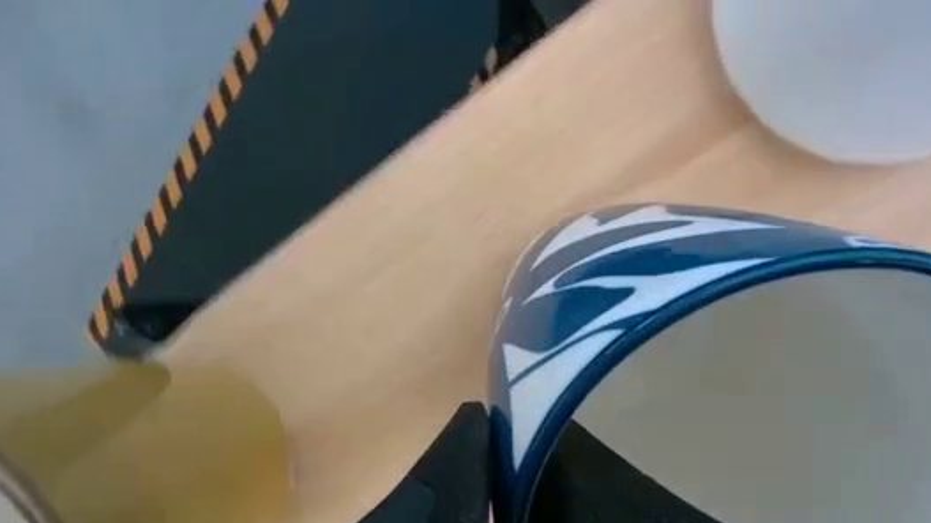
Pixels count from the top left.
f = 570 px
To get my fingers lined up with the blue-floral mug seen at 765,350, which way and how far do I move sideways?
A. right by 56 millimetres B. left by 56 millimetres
A.
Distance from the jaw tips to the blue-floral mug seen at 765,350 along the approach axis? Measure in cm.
1.4 centimetres
